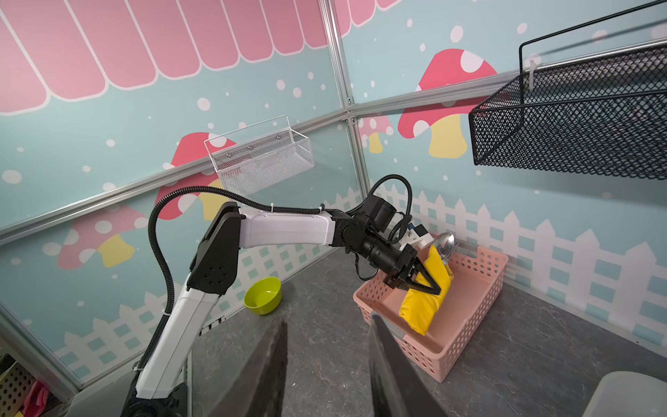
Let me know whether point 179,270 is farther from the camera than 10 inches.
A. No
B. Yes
B
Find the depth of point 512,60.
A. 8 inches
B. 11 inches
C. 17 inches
C
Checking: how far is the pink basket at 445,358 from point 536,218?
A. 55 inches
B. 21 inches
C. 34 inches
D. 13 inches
D
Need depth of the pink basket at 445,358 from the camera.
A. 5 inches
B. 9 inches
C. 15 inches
C
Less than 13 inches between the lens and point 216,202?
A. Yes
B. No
B
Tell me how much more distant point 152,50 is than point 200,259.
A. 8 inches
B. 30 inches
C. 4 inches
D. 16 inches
A
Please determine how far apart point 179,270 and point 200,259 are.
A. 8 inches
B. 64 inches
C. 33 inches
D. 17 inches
D
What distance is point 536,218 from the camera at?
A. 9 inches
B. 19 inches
B
